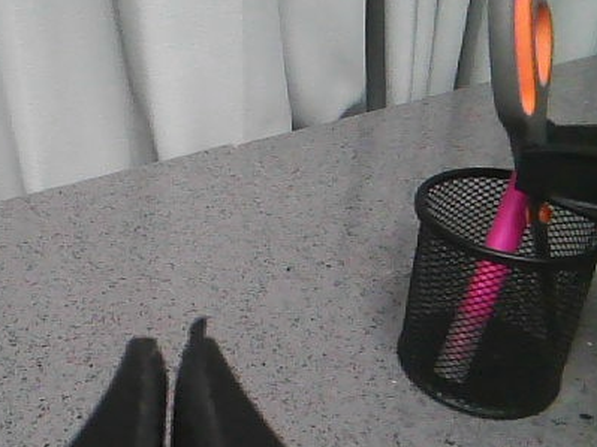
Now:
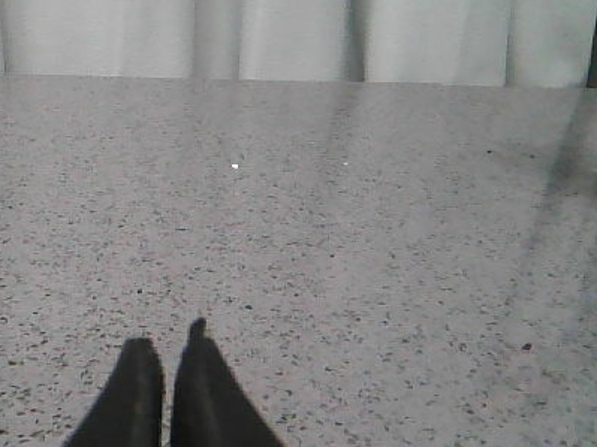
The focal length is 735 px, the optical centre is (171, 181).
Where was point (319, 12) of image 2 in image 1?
[94, 104]
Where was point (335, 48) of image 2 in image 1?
[120, 132]
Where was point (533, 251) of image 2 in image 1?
out of view
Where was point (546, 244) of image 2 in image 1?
[356, 435]
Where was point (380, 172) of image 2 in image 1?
hidden
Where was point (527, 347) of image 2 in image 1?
out of view
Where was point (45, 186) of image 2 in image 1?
out of view
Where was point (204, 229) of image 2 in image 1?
out of view
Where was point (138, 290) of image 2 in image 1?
out of view
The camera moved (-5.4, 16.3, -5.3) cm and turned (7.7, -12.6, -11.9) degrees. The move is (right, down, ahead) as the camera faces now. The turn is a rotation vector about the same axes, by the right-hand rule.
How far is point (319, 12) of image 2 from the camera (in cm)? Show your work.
In image 1: (94, 104)
Lens distortion: small
Without the rotation = (94, 104) rotated by (-7.7, 12.6, 11.9) degrees = (263, 205)
Shift in y = 205 − 12 = 193 px
Pixels from centre = 205 − 181 = 24 px
Depth = (focal length × move down − pixels from centre × move ahead) ÷ shift = (735 × 16.3 − 24 × (-5.3)) ÷ 193 = (11980.5 − (-127.2)) ÷ 193 = 12107.7 ÷ 193 = 62.7 cm
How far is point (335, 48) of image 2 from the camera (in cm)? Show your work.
In image 1: (120, 132)
Lens distortion: small
Without the rotation = (120, 132) rotated by (-7.7, 12.6, 11.9) degrees = (283, 238)
Shift in y = 238 − 48 = 190 px
Pixels from centre = 238 − 181 = 57 px
Depth = (focal length × move down − pixels from centre × move ahead) ÷ shift = (735 × 16.3 − 57 × (-5.3)) ÷ 190 = (11980.5 − (-302.1)) ÷ 190 = 12282.6 ÷ 190 = 64.6 cm
